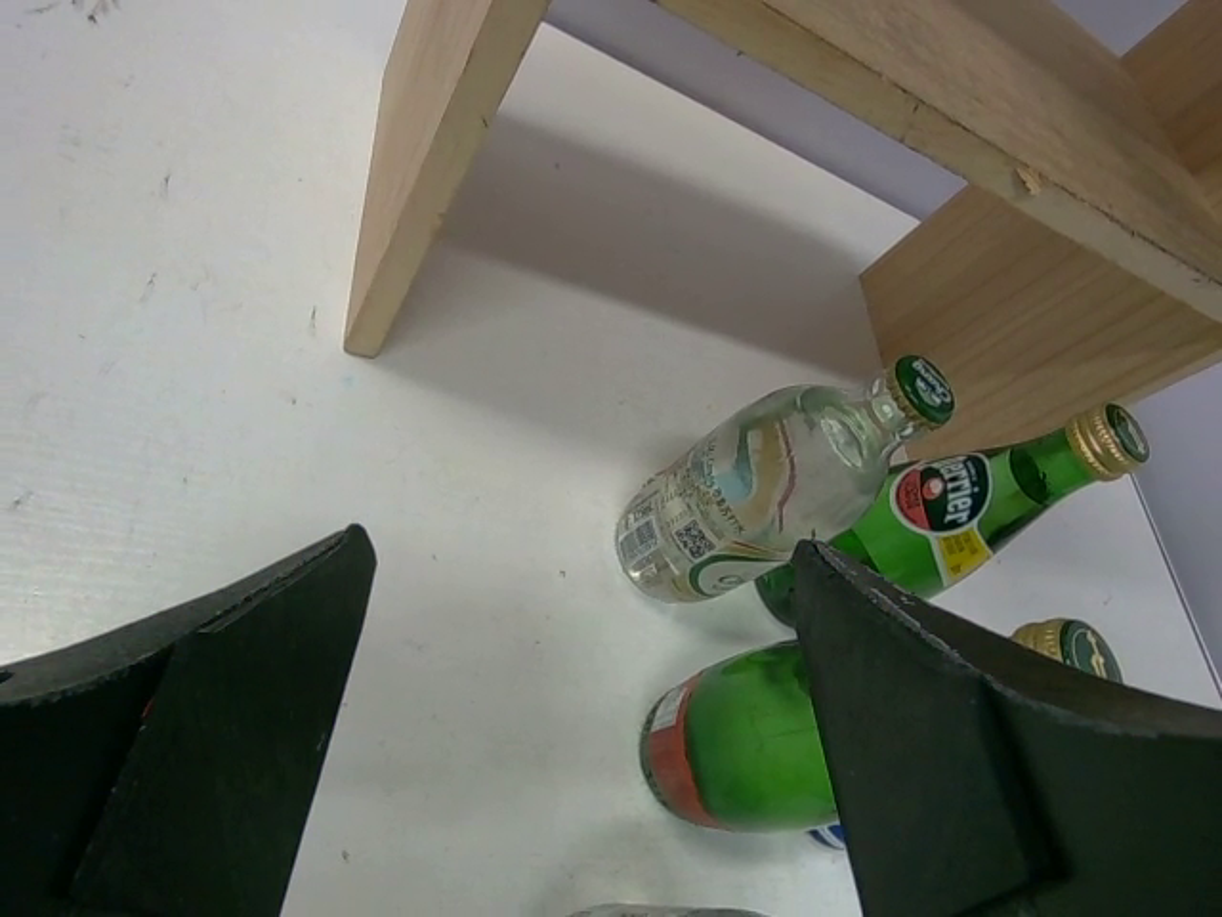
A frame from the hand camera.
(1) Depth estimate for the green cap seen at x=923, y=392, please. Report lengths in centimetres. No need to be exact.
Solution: around 25 centimetres
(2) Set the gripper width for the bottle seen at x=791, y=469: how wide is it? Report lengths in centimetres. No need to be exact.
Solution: around 5 centimetres
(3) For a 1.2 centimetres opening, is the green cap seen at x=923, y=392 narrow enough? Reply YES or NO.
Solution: NO
